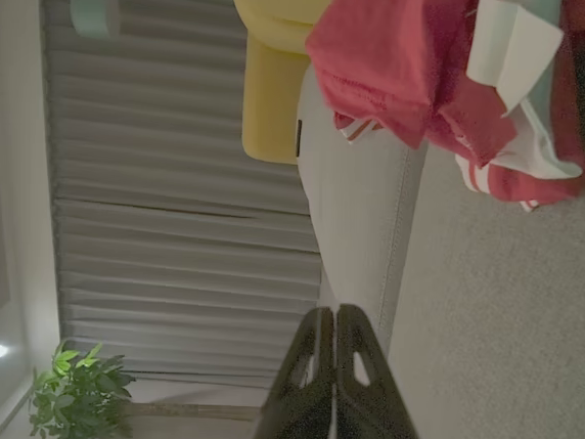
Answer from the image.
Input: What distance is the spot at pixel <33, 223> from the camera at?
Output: 156.3 in
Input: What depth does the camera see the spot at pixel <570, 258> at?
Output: 7.3 in
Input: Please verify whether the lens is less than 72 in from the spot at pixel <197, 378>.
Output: no
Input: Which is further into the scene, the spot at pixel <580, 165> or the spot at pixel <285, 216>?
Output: the spot at pixel <285, 216>
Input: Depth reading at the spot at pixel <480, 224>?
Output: 10.5 in
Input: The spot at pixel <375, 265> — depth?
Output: 26.9 in
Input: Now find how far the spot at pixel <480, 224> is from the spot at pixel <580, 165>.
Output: 3.6 in
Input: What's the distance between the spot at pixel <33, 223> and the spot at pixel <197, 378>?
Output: 71.3 in
